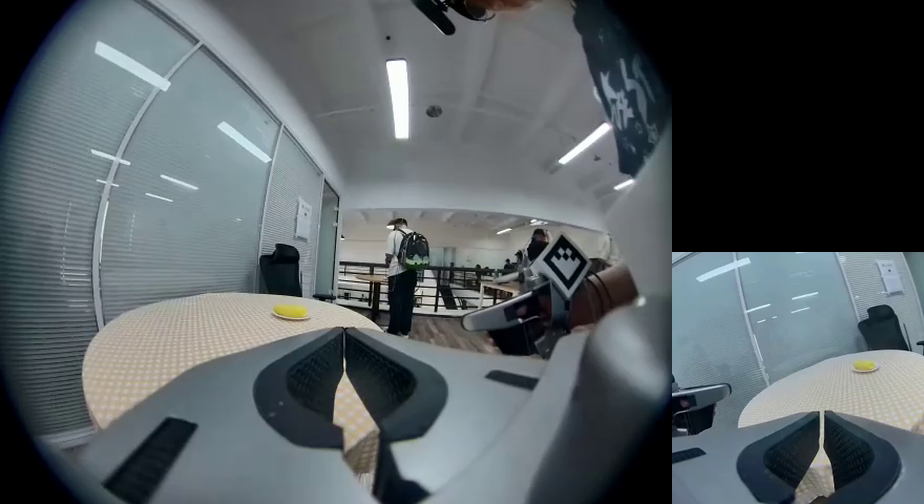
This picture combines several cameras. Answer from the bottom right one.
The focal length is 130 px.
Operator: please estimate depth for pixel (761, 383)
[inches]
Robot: around 50.8 in
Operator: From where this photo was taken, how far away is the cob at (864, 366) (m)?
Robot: around 0.589 m
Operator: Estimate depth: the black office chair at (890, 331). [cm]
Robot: around 106.4 cm
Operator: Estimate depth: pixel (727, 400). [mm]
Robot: around 1317 mm
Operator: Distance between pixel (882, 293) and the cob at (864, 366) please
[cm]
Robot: around 122.9 cm
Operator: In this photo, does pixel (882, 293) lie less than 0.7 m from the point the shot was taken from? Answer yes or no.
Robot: no
